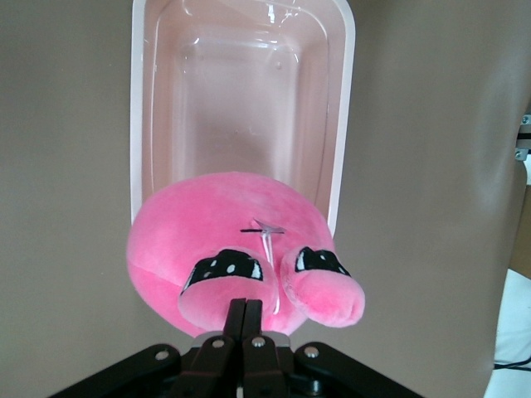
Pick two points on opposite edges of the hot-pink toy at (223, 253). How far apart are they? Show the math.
Physical span ≈ 13.6 cm
Edges: (127, 256), (332, 251)
Apparent span = √((332 - 127)² + (256 - 251)²) = 205 px
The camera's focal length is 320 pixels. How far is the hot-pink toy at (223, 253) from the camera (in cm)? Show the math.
Distance = focal length × physical span / apparent span = 320 × 13.6 / 205 = 21.2 cm
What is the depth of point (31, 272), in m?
0.48
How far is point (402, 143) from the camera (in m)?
0.53
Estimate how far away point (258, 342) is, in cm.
11.7
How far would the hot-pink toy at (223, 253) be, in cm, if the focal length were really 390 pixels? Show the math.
Distance = focal length × physical span / apparent span = 390 × 13.6 / 205 = 25.9 cm
